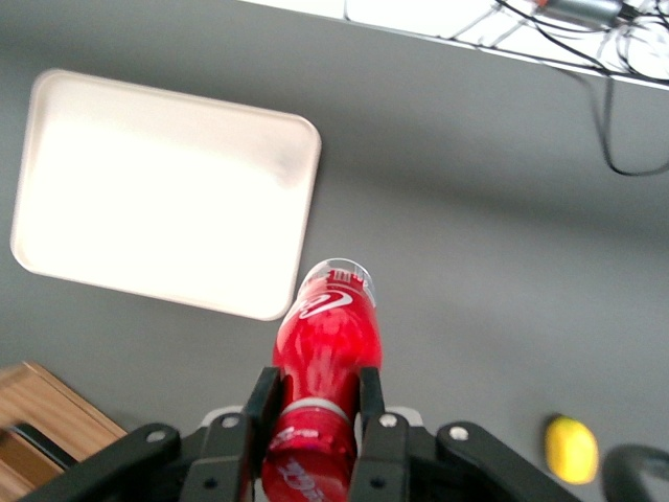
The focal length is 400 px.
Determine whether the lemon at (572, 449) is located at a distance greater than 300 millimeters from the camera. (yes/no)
Yes.
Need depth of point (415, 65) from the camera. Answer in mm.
515 millimeters.
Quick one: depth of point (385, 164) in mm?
524 millimeters.
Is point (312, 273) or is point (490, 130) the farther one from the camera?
Point (490, 130).
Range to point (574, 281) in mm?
528 millimeters.
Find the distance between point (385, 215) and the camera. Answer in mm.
528 millimeters.
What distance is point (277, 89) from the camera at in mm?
521 millimeters.
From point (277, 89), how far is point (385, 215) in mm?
216 millimeters.
